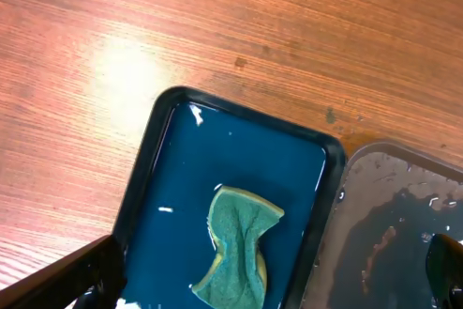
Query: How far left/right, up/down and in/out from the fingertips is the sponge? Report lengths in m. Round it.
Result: The move is 0.04 m to the left, 0.18 m down and 0.13 m forward.
